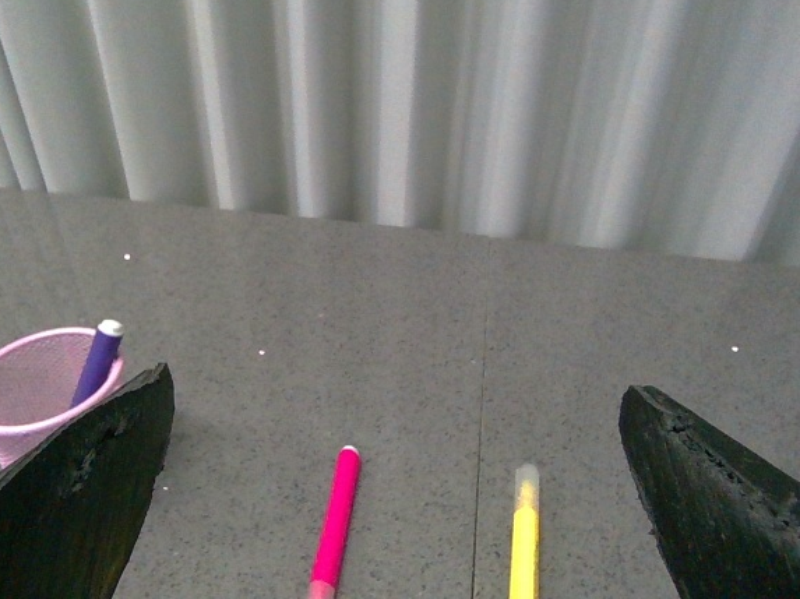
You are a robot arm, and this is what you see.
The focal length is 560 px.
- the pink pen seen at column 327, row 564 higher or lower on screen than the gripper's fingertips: lower
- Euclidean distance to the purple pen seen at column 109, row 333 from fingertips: 264 mm
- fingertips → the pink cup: 332 mm
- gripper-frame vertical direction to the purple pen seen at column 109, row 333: down
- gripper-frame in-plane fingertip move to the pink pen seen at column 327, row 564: left by 23 mm, down by 229 mm
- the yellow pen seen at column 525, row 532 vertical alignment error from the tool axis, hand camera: down by 225 mm
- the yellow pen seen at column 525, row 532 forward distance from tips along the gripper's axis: 128 mm
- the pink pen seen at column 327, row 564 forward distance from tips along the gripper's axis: 110 mm
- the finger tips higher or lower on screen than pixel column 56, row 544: higher
